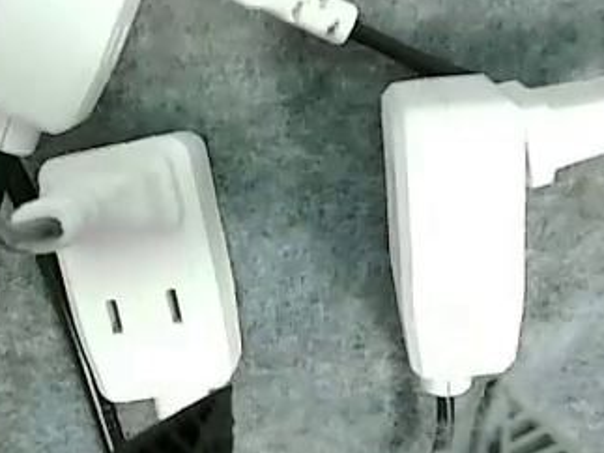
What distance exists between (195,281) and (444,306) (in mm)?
46

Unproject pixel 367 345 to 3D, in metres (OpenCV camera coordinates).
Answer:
(0.014, 0.025, 0.175)

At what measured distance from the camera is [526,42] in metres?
0.163

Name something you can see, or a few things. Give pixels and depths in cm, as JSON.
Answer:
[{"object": "outlet block", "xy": [154, 281], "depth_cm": 15.5}, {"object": "long white plug", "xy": [457, 227], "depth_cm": 13.8}]

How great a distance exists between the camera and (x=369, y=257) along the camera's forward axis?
0.562 feet

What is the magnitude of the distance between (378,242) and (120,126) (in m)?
0.057

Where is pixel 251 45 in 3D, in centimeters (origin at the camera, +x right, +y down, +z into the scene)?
(-1.0, -3.5, 16.6)

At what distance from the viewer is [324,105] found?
0.167m

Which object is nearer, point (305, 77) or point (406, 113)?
point (406, 113)

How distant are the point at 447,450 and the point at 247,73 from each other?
0.087m

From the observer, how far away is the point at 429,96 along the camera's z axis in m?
0.139

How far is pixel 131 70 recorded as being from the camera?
16.9 centimetres

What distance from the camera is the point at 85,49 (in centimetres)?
14.2

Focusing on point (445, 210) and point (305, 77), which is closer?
point (445, 210)

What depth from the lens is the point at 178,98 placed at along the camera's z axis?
16.9 cm

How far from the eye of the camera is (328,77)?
166mm
